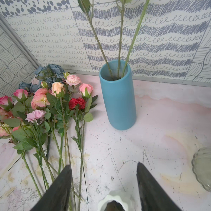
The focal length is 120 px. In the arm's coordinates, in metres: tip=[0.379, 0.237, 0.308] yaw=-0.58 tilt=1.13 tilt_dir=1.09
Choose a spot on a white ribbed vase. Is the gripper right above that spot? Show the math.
White ribbed vase: at (116, 198)
Where the gripper would land: (125, 192)
Gap right in the image ≈ -0.004 m
Gap up in the image ≈ -0.016 m
Image right, in the arm's axes = (cos(yaw), sin(yaw)) = (cos(-0.58), sin(-0.58)) = (0.836, -0.548)
Image up, in the arm's axes = (-sin(yaw), cos(yaw)) = (0.548, 0.836)
Move = gap right × image right + gap up × image up = -0.004 × (0.836, -0.548) + (-0.016) × (0.548, 0.836) = (-0.012, -0.011) m
Goal = tip + move = (0.379, 0.237) + (-0.012, -0.011) = (0.367, 0.226) m
Distance to move = √((-0.012)² + (-0.011)²) = 0.016 m
Lined up (within 0.02 m)? 0.016 < 0.02, so yes
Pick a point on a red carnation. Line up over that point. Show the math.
Red carnation: at (77, 103)
Where the gripper would land: (125, 192)
Gap right in the image ≈ -0.147 m
Gap up in the image ≈ 0.254 m
Image right, in the arm's axes = (cos(yaw), sin(yaw)) = (cos(-0.58), sin(-0.58)) = (0.836, -0.548)
Image up, in the arm's axes = (-sin(yaw), cos(yaw)) = (0.548, 0.836)
Move = gap right × image right + gap up × image up = -0.147 × (0.836, -0.548) + 0.254 × (0.548, 0.836) = (0.016, 0.293) m
Goal = tip + move = (0.379, 0.237) + (0.016, 0.293) = (0.395, 0.530) m
Distance to move = √(0.016² + 0.293²) = 0.293 m
Lined up already (within 0.02 m)? 0.293 ≥ 0.02, so no
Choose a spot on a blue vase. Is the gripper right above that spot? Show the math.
Blue vase: at (117, 99)
Where the gripper would land: (125, 192)
Gap right in the image ≈ 0.011 m, after correcting for the viewing angle (in raw pixels, the point is left of the landing spot)
Gap up in the image ≈ 0.159 m
Image right, in the arm's axes = (cos(yaw), sin(yaw)) = (cos(-0.58), sin(-0.58)) = (0.836, -0.548)
Image up, in the arm's axes = (-sin(yaw), cos(yaw)) = (0.548, 0.836)
Move = gap right × image right + gap up × image up = 0.011 × (0.836, -0.548) + 0.159 × (0.548, 0.836) = (0.096, 0.127) m
Goal = tip + move = (0.379, 0.237) + (0.096, 0.127) = (0.475, 0.364) m
Distance to move = √(0.096² + 0.127²) = 0.159 m
Lined up (within 0.02 m)? 0.159 ≥ 0.02, so no
